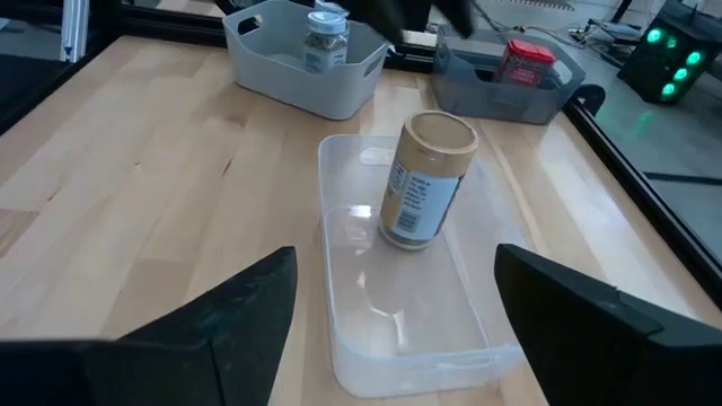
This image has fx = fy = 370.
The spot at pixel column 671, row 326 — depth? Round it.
Approximately 0.06 meters

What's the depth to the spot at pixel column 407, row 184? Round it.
Approximately 0.29 meters

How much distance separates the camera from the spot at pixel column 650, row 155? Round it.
Approximately 2.39 meters

